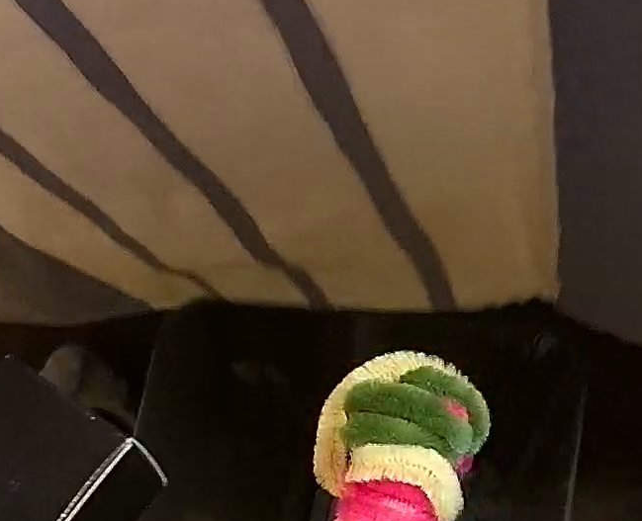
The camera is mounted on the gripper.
By my estimate, the surface at (288, 70) is 4.8 inches from the camera.
By my estimate, the surface at (153, 31) is 4.6 inches from the camera.
By my estimate, the surface at (264, 198) is 6.9 inches from the camera.
By my estimate, the surface at (511, 288) is 8.2 inches from the camera.
By my estimate, the surface at (394, 4) is 3.9 inches from the camera.
By my estimate, the surface at (533, 296) is 8.3 inches from the camera.
Relative to the camera, the surface at (93, 46) sits at a depth of 4.9 inches.
Taking depth into account, the surface at (93, 46) and the surface at (394, 4) are 2.6 inches apart.
